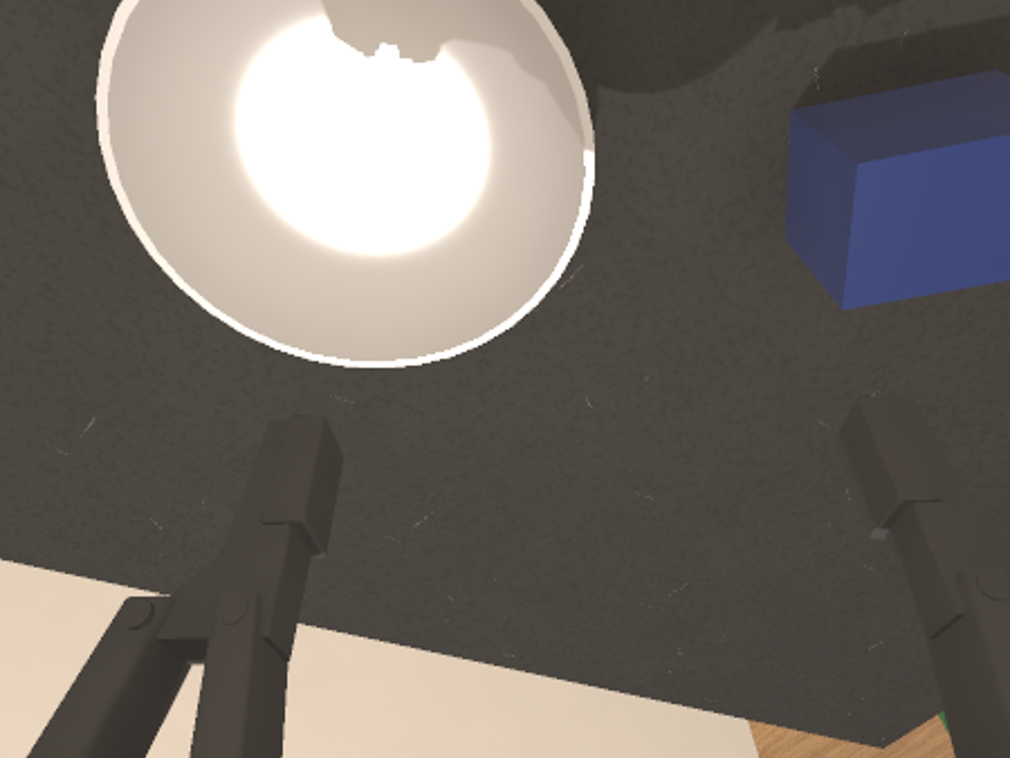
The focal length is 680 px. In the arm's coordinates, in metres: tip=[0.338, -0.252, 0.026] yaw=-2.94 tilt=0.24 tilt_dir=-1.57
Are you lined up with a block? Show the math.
Block: pixel (937, 187)
Where the gripper would land: (542, 191)
Gap right in the picture ~ 0.116 m
Gap up in the picture ~ 0.008 m
Picture right, in the arm's axes = (cos(yaw), sin(yaw)) = (cos(-2.94), sin(-2.94)) = (-0.980, -0.200)
Picture up, in the arm's axes = (-sin(yaw), cos(yaw)) = (0.200, -0.980)
Move = gap right * picture right + gap up * picture up = 0.116 * (-0.980, -0.200) + 0.008 * (0.200, -0.980) = (-0.112, -0.031) m
Goal = tip + move = (0.338, -0.252) + (-0.112, -0.031) = (0.226, -0.283) m
Length of the move = sqrt((-0.112)**2 + (-0.031)**2) = 0.116 m
Lined up (within 0.02 m)? 0.116 >= 0.02, so no
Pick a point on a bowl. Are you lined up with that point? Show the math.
Bowl: pixel (346, 131)
Where the gripper would land: (542, 191)
Gap right in the picture ~ -0.065 m
Gap up in the picture ~ 0.020 m
Picture right, in the arm's axes = (cos(yaw), sin(yaw)) = (cos(-2.94), sin(-2.94)) = (-0.980, -0.200)
Picture up, in the arm's axes = (-sin(yaw), cos(yaw)) = (0.200, -0.980)
Move = gap right * picture right + gap up * picture up = -0.065 * (-0.980, -0.200) + 0.020 * (0.200, -0.980) = (0.068, -0.007) m
Goal = tip + move = (0.338, -0.252) + (0.068, -0.007) = (0.406, -0.259) m
Length of the move = sqrt(0.068**2 + (-0.007)**2) = 0.068 m
Lined up (within 0.02 m)? 0.068 >= 0.02, so no
